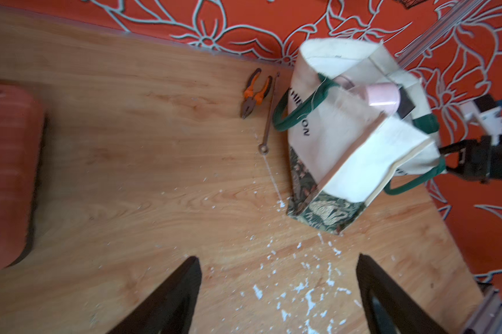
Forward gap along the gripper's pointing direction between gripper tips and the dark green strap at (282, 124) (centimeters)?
Around 24.4cm
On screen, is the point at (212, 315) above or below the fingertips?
Below
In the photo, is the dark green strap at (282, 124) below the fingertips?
No
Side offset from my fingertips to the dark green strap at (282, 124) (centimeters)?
1.0cm right
